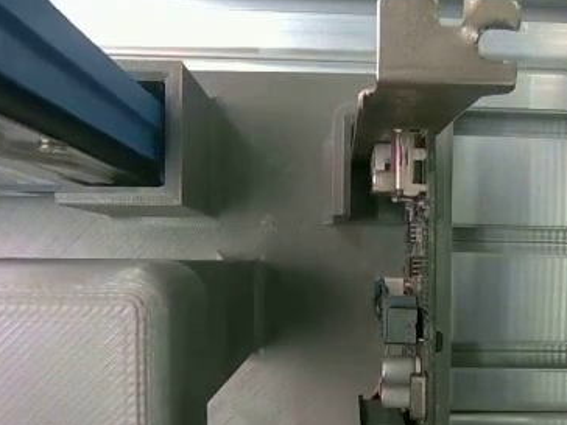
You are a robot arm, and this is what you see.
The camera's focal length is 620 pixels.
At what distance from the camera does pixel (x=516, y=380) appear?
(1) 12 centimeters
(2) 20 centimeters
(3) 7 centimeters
2
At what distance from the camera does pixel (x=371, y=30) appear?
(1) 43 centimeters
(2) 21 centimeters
2
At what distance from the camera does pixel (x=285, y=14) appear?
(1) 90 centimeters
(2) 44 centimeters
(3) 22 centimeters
3
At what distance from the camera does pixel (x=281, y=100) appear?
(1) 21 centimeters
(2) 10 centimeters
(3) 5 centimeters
1
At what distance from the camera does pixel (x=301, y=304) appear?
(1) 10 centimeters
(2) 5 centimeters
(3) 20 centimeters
3
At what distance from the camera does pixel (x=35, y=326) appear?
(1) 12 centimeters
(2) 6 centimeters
2
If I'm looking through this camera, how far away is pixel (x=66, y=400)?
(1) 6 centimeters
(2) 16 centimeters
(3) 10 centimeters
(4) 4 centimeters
1
